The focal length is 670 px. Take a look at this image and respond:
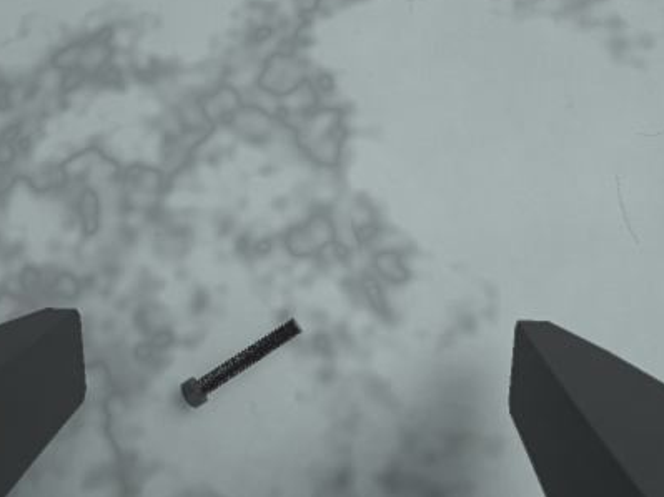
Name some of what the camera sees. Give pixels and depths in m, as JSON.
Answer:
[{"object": "bolt", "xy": [237, 364], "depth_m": 0.141}]

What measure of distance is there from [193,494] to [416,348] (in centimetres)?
5.6

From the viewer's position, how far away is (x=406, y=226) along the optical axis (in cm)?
14.6

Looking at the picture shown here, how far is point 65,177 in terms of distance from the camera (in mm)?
161

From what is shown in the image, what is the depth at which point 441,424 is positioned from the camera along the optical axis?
137 mm

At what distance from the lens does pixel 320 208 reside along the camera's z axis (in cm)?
15.0

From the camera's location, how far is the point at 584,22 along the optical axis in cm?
14.9

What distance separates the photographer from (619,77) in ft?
0.48

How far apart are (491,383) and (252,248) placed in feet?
0.19

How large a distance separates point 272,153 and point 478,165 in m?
0.05

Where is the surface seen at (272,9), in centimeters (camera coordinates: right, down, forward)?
(-1.4, -5.7, 16.2)

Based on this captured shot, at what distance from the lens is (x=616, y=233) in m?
0.14

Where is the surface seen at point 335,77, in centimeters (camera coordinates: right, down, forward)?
(0.1, -4.0, 15.6)

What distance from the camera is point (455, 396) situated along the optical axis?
13.7 cm
